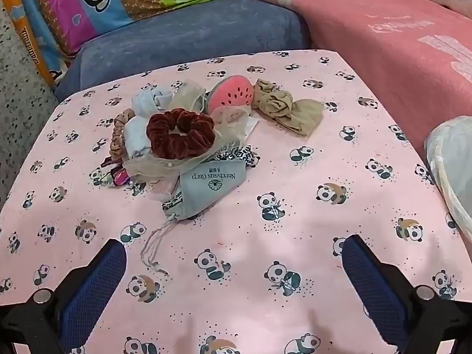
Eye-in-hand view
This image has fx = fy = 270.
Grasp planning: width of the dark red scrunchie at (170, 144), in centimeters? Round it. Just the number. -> 8
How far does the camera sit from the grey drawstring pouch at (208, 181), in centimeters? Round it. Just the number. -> 29
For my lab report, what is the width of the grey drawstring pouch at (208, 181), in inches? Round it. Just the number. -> 2
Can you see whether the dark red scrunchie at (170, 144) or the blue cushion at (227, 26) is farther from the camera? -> blue cushion
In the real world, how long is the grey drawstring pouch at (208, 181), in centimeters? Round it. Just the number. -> 11
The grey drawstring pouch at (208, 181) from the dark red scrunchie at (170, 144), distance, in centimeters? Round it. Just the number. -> 6
